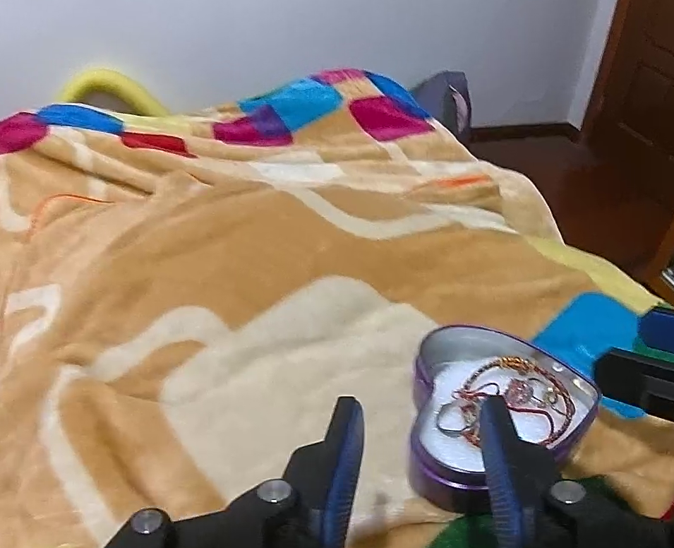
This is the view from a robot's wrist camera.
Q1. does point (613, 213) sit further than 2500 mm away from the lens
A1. No

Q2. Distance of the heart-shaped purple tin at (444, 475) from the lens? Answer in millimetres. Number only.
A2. 167

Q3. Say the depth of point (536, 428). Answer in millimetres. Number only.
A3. 187

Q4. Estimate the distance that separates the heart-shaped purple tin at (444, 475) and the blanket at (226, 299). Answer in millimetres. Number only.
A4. 175

